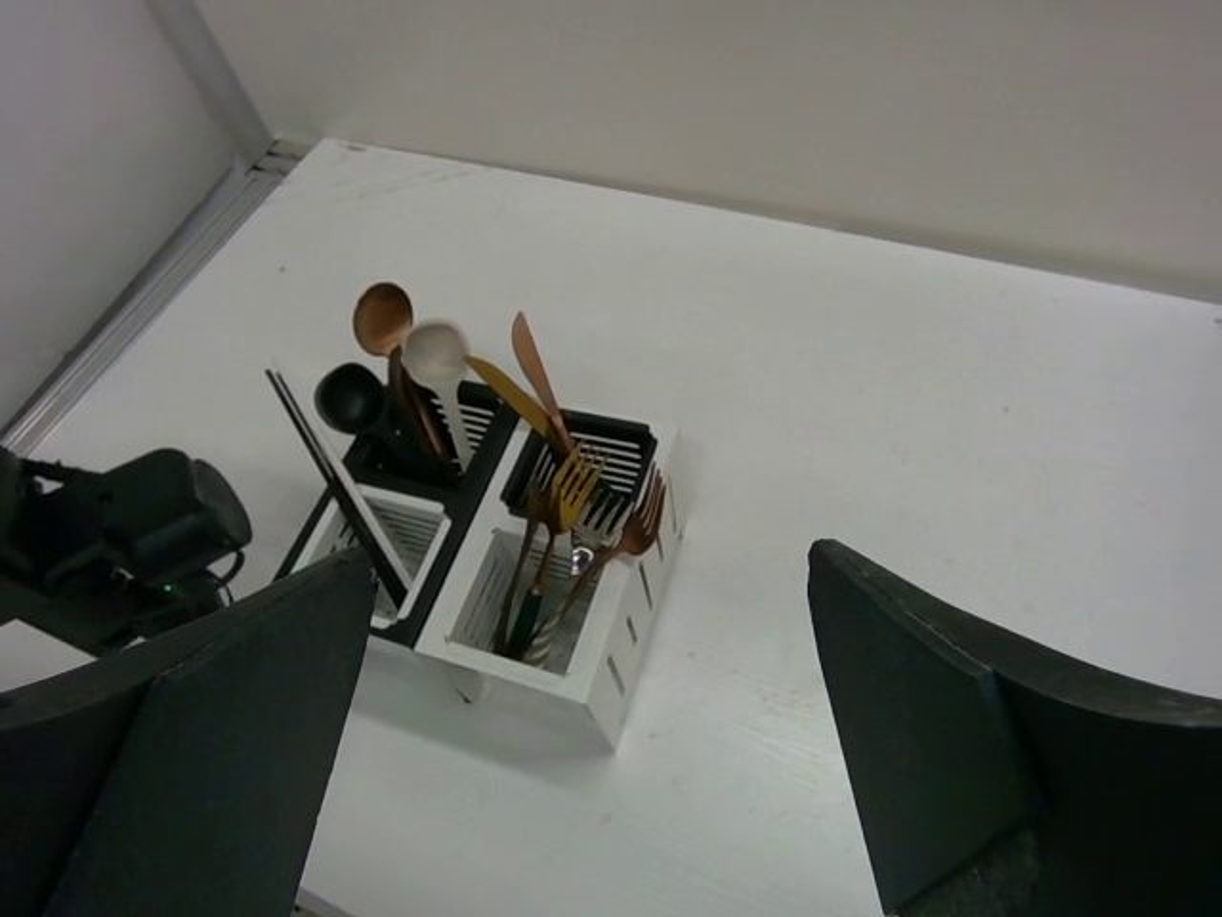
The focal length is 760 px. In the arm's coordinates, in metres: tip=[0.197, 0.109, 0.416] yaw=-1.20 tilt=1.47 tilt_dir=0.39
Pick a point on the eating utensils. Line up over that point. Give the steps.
Eating utensils: at (512, 392)
Where the gripper would land: (679, 846)
Error right in the picture ≈ -0.088 m
Error up in the picture ≈ 0.245 m
Picture right, in the arm's axes = (cos(yaw), sin(yaw)) = (cos(-1.20), sin(-1.20)) = (0.362, -0.932)
Picture up, in the arm's axes = (-sin(yaw), cos(yaw)) = (0.932, 0.362)
Move = error right × picture right + error up × picture up = -0.088 × (0.362, -0.932) + 0.245 × (0.932, 0.362) = (0.196, 0.171) m
Goal = tip + move = (0.197, 0.109) + (0.196, 0.171) = (0.393, 0.280) m
Distance to move = √(0.196² + 0.171²) = 0.260 m
Lined up already (within 0.02 m)? 0.260 ≥ 0.02, so no
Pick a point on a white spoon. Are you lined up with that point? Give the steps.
White spoon: at (438, 350)
Where the gripper would land: (679, 846)
Error right in the picture ≈ -0.141 m
Error up in the picture ≈ 0.282 m
Picture right, in the arm's axes = (cos(yaw), sin(yaw)) = (cos(-1.20), sin(-1.20)) = (0.362, -0.932)
Picture up, in the arm's axes = (-sin(yaw), cos(yaw)) = (0.932, 0.362)
Move = error right × picture right + error up × picture up = -0.141 × (0.362, -0.932) + 0.282 × (0.932, 0.362) = (0.212, 0.233) m
Goal = tip + move = (0.197, 0.109) + (0.212, 0.233) = (0.409, 0.342) m
Distance to move = √(0.212² + 0.233²) = 0.315 m
Lined up (within 0.02 m)? 0.315 ≥ 0.02, so no
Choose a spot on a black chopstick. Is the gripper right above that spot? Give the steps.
Black chopstick: at (329, 478)
Where the gripper would land: (679, 846)
Error right in the picture ≈ -0.210 m
Error up in the picture ≈ 0.197 m
Picture right, in the arm's axes = (cos(yaw), sin(yaw)) = (cos(-1.20), sin(-1.20)) = (0.362, -0.932)
Picture up, in the arm's axes = (-sin(yaw), cos(yaw)) = (0.932, 0.362)
Move = error right × picture right + error up × picture up = -0.210 × (0.362, -0.932) + 0.197 × (0.932, 0.362) = (0.108, 0.267) m
Goal = tip + move = (0.197, 0.109) + (0.108, 0.267) = (0.305, 0.376) m
Distance to move = √(0.108² + 0.267²) = 0.288 m
Lined up (within 0.02 m)? 0.288 ≥ 0.02, so no
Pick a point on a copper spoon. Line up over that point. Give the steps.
Copper spoon: at (382, 306)
Where the gripper would land: (679, 846)
Error right in the picture ≈ -0.177 m
Error up in the picture ≈ 0.307 m
Picture right, in the arm's axes = (cos(yaw), sin(yaw)) = (cos(-1.20), sin(-1.20)) = (0.362, -0.932)
Picture up, in the arm's axes = (-sin(yaw), cos(yaw)) = (0.932, 0.362)
Move = error right × picture right + error up × picture up = -0.177 × (0.362, -0.932) + 0.307 × (0.932, 0.362) = (0.222, 0.276) m
Goal = tip + move = (0.197, 0.109) + (0.222, 0.276) = (0.419, 0.385) m
Distance to move = √(0.222² + 0.276²) = 0.354 m
Lined up already (within 0.02 m)? 0.354 ≥ 0.02, so no
